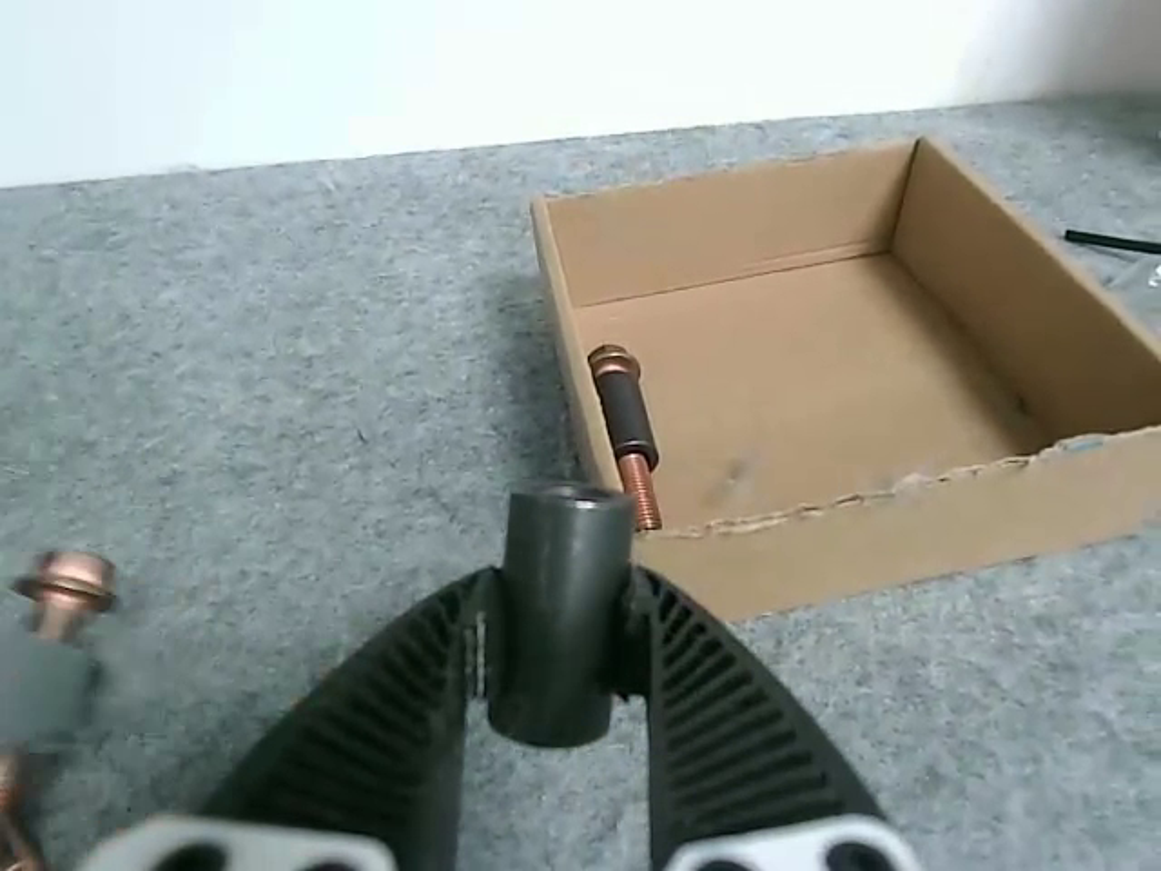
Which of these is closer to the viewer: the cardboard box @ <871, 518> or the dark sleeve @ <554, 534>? The dark sleeve.
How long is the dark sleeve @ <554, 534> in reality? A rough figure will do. 0.04 meters.
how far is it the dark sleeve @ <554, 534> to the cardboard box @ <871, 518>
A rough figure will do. 0.12 meters.
